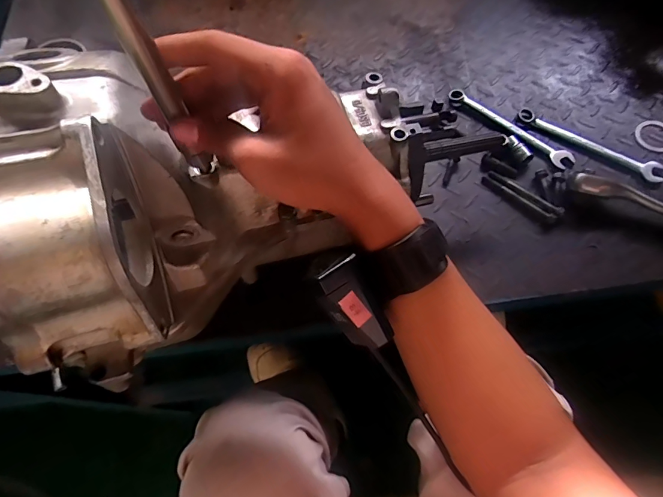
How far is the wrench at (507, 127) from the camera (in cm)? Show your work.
Opposite edges: (448, 94), (573, 165)
Real span parallel to the image plane ≈ 19.6 cm
Span in pixels = √((573 - 448)² + (165 - 94)²) = 144 px
Focal length ≈ 420 px
Distance from the camera = focal length × real span / span in pixels = 420 × 19.6 / 144 = 57.2 cm
